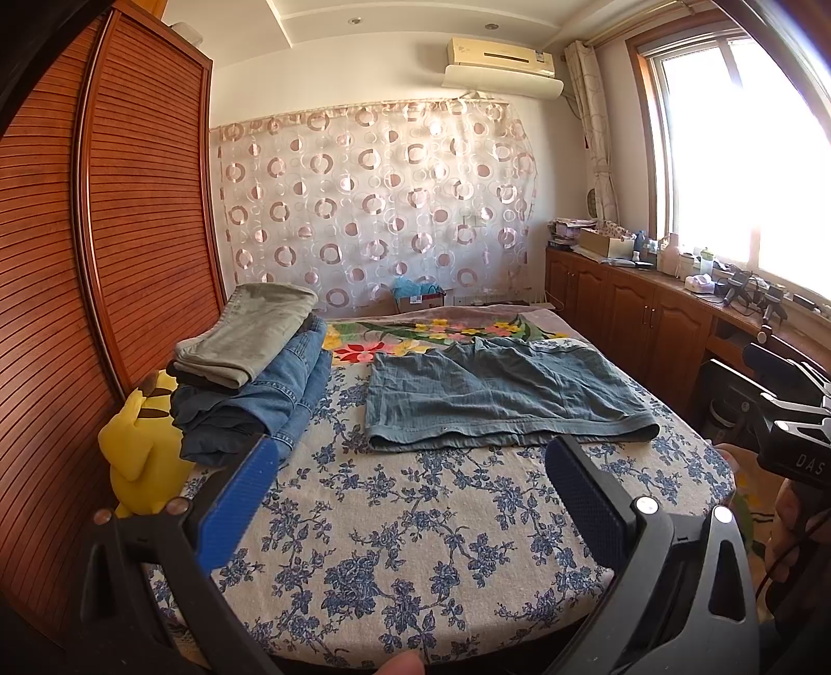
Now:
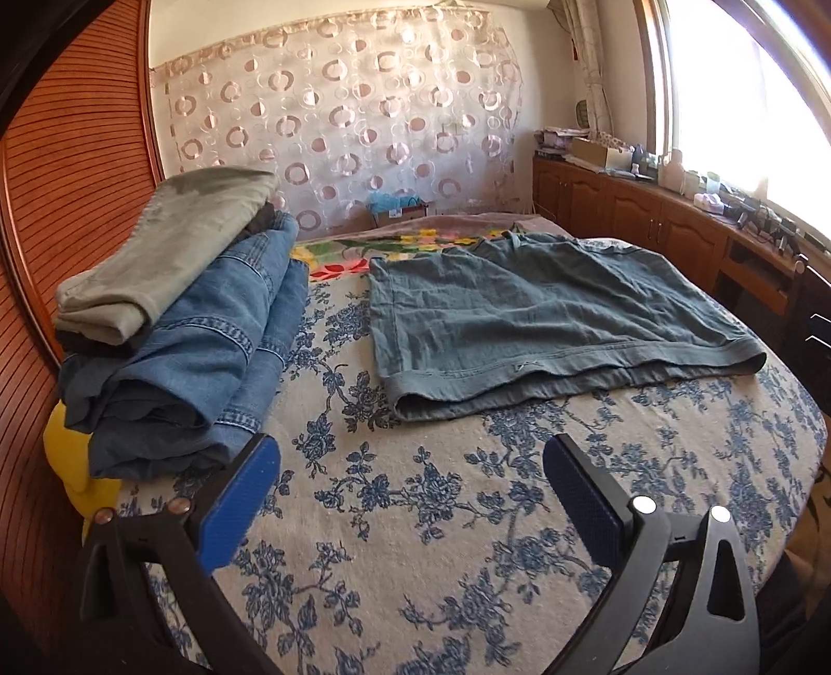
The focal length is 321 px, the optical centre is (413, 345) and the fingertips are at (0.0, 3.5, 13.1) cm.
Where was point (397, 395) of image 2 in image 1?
[370, 436]
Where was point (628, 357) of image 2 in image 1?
[524, 428]
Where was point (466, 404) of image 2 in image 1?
[409, 446]
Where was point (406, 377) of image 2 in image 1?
[378, 427]
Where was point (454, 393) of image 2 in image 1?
[403, 439]
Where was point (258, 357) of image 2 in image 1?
[298, 408]
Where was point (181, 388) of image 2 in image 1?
[260, 414]
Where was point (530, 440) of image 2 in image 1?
[439, 467]
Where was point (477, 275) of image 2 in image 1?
[442, 371]
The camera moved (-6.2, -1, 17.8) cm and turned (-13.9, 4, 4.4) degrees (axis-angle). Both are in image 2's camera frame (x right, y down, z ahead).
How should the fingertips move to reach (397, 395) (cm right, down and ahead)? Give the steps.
Match in image 1: (370, 436)
Lens distortion: small
With the camera's turn undone = (370, 436) rotated by (13.9, -4, -4.4) degrees = (353, 360)
Parallax in x = 353 - 397 = -44 px
Pixels from centre = 353 - 413 = -60 px
Depth = (focal length × move right - pixels from centre × move ahead) / parallax = (321 × (-6.2) - (-60) × 17.8) / (-44) = (-1990.2 - (-1068)) / (-44) = -922.2 / (-44) = 21.0 cm
Right of the camera = (x - centre x) × depth / focal length = (397 - 413) × 21.0 / 321 = -1.0 cm
Down from the camera = (y - centre y) × depth / focal length = (395 - 345) × 21.0 / 321 = 3.3 cm
From the fingertips = (right, down, depth) - fingertips = (-1.0, 3.3, 21.0) - (0.0, 3.5, 13.1) = (-1.0, -0.2, 7.9) cm
Is that point where the fingertips would close? no
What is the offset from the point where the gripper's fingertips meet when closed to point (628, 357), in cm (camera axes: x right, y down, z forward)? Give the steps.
Match in image 1: (524, 428)
Lens distortion: too large to triangulate
Depth by eye ≈ 22.1 cm
Right of the camera ≈ 17.8 cm
Down from the camera ≈ 1.0 cm
From the fingertips = (right, down, depth) - fingertips = (17.8, 1.0, 22.1) - (0.0, 3.5, 13.1) = (17.8, -2.5, 9.0) cm
Is that point where the fingertips would close? no
